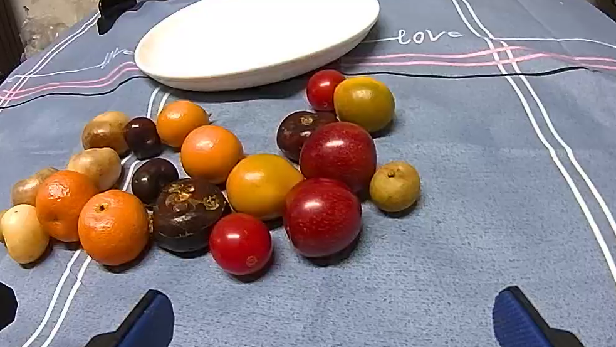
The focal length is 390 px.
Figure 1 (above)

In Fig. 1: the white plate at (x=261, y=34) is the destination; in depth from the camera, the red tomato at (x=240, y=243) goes farther
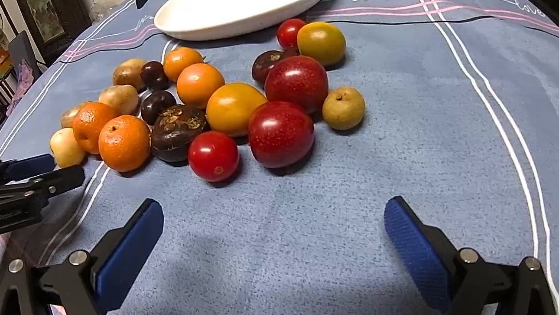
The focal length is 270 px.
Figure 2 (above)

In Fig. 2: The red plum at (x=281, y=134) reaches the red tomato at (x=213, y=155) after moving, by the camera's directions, 3.7 cm left, 1.3 cm down and 0.8 cm forward.
